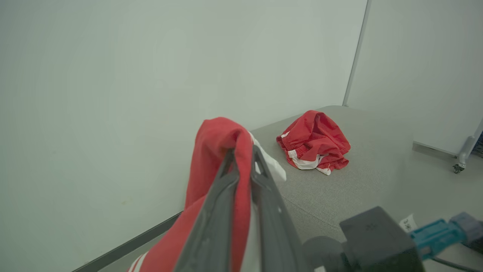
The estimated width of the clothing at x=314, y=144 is 18.2 centimetres.
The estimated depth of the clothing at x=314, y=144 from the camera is 50.6 centimetres.
